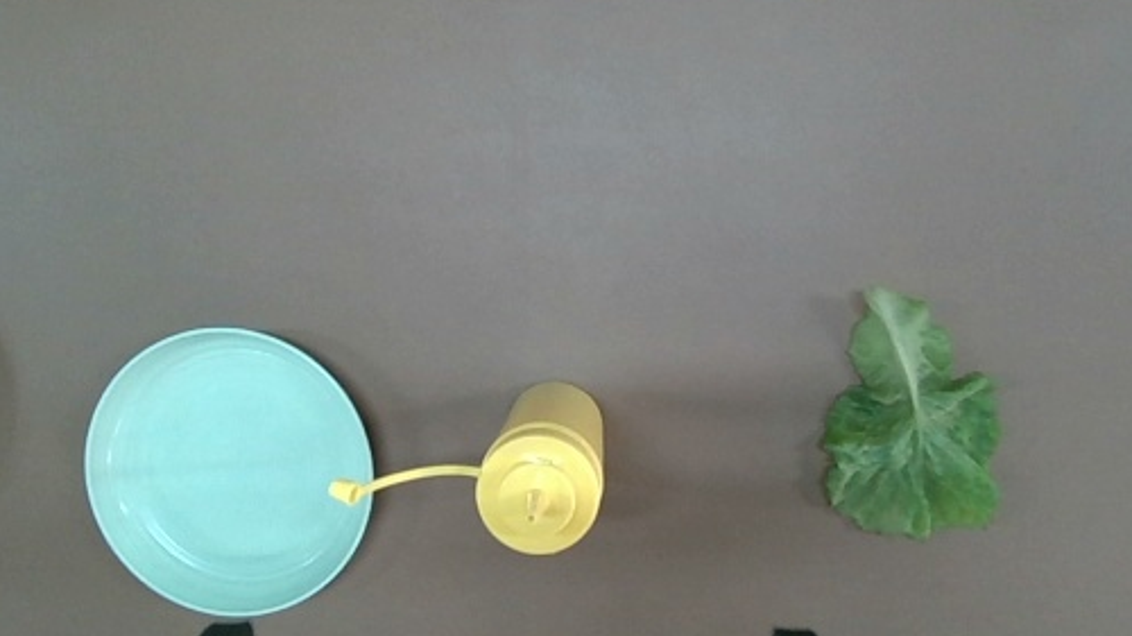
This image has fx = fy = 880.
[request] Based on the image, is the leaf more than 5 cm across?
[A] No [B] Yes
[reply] [B] Yes
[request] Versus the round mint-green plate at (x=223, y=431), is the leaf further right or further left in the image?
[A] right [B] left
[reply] [A] right
